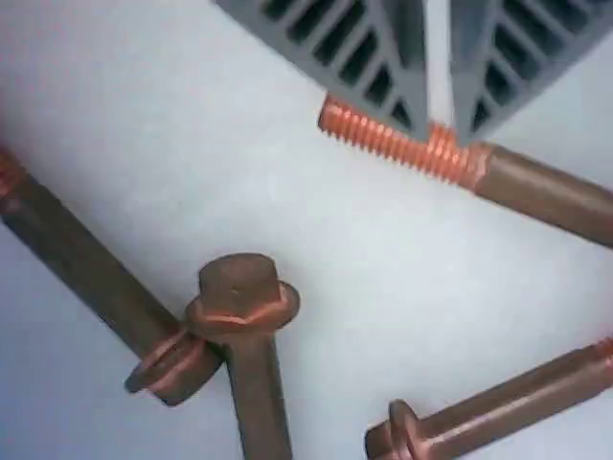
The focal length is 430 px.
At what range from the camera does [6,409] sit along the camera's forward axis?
6.52 inches

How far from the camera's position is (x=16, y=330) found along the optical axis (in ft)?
0.581

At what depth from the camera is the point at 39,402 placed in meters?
0.167

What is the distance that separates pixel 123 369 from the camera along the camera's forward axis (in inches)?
6.73

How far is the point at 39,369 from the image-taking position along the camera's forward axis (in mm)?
172

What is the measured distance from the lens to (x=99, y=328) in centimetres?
17.7

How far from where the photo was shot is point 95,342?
17.5cm

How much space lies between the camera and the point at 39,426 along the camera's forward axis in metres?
0.163

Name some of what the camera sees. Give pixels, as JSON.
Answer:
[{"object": "long sleeve", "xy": [77, 260]}, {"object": "hex-headed bolt", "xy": [239, 287]}]
